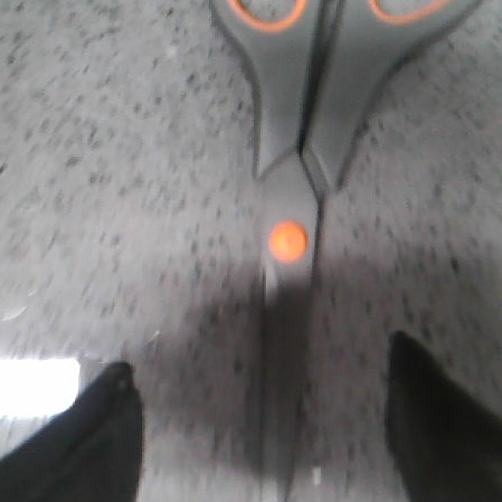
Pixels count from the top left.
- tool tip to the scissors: 7.9 cm.
